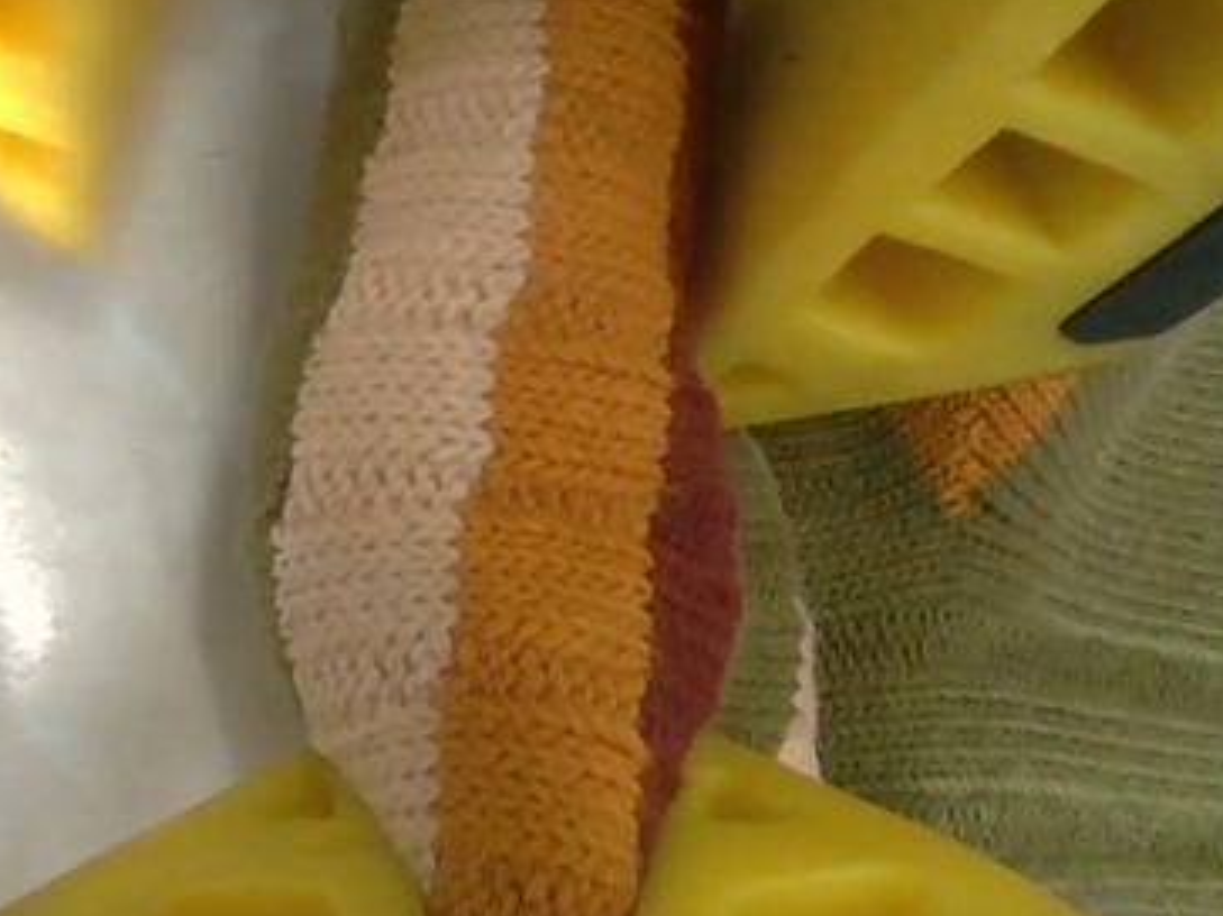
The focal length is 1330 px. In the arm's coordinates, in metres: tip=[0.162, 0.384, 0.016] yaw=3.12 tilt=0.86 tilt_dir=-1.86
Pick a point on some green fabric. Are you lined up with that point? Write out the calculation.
Green fabric: pixel (1207, 671)
Going straight down, the gripper lands at: (464, 818)
Error right in the picture ~ 0.079 m
Error up in the picture ~ 0.013 m
Picture right, in the arm's axes = (cos(yaw), sin(yaw)) = (cos(3.12), sin(3.12)) = (-1.000, 0.022)
Picture up, in the arm's axes = (-sin(yaw), cos(yaw)) = (-0.022, -1.000)
Move = error right * picture right + error up * picture up = 0.079 * (-1.000, 0.022) + 0.013 * (-0.022, -1.000) = (-0.079, -0.011) m
Goal = tip + move = (0.162, 0.384) + (-0.079, -0.011) = (0.083, 0.373) m
Length of the move = sqrt((-0.079)**2 + (-0.011)**2) = 0.080 m
Lined up (within 0.02 m)? 0.080 >= 0.02, so no
